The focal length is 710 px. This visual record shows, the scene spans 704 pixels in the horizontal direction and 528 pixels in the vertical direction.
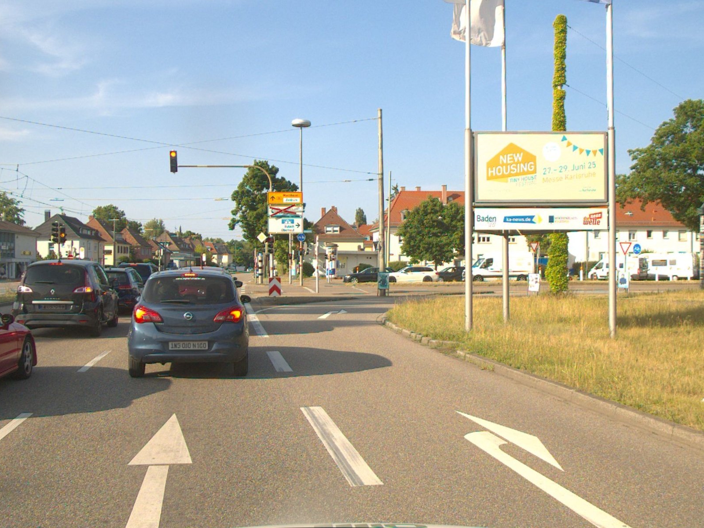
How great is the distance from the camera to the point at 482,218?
15.9m

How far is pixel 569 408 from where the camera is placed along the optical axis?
27.6 feet

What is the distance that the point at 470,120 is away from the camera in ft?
51.9

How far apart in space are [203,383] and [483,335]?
6628mm

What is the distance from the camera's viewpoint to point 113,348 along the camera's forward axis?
44.3 ft

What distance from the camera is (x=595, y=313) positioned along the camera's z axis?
2210 cm

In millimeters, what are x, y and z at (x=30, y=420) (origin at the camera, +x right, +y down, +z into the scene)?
(-3245, 1509, 7082)

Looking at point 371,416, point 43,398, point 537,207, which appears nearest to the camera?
point 371,416

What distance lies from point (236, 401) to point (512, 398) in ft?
11.3

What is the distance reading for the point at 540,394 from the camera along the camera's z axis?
9.39 meters

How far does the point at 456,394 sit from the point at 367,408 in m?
1.57

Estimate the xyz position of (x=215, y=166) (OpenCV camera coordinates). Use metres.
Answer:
(-7.59, -5.19, 39.42)

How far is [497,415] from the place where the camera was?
25.2 feet

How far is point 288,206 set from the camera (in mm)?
39402

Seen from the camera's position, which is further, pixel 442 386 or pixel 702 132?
pixel 702 132

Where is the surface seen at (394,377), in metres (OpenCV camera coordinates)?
(0.61, 1.58, 10.36)

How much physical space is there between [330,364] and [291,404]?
348 cm

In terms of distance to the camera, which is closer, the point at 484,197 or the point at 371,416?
the point at 371,416

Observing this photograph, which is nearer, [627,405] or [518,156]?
[627,405]

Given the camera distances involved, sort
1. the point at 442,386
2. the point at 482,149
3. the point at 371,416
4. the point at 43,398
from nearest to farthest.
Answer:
the point at 371,416
the point at 43,398
the point at 442,386
the point at 482,149

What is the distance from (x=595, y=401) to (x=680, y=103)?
52.4 meters

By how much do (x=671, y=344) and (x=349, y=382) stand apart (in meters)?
8.33

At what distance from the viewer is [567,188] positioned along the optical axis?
623 inches
